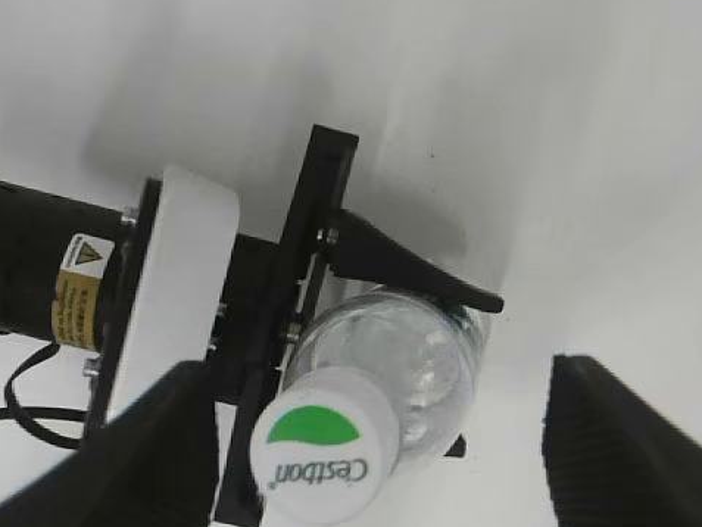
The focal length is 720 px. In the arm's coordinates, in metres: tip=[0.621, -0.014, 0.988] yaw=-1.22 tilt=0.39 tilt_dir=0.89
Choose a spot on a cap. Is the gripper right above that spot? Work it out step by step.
Cap: pixel (324, 448)
Spot straight below the gripper: (459, 289)
Error right in the picture ≈ -0.018 m
Error up in the picture ≈ -0.016 m
Picture right, in the arm's axes = (cos(yaw), sin(yaw)) = (cos(-1.22), sin(-1.22)) = (0.344, -0.939)
Picture up, in the arm's axes = (-sin(yaw), cos(yaw)) = (0.939, 0.344)
Move = error right · picture right + error up · picture up = -0.018 · (0.344, -0.939) + (-0.016) · (0.939, 0.344) = (-0.021, 0.011) m
New position = tip + move = (0.621, -0.014) + (-0.021, 0.011) = (0.600, -0.003) m
Distance to move = √((-0.021)² + 0.011²) = 0.024 m
Lined up (within 0.02 m)? 0.024 ≥ 0.02, so no
